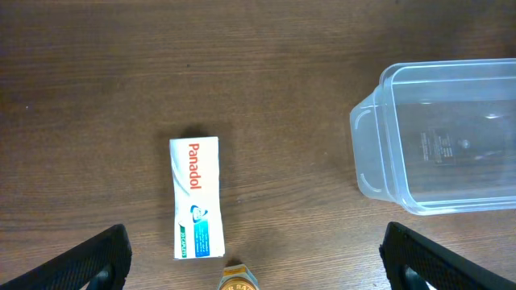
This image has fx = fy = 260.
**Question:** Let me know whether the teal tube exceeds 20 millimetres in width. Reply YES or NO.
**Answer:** no teal tube visible

**Question:** Find a white Panadol box and give the pixel.
**Answer:** (196, 197)

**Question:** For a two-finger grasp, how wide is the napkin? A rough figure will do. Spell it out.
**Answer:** not found

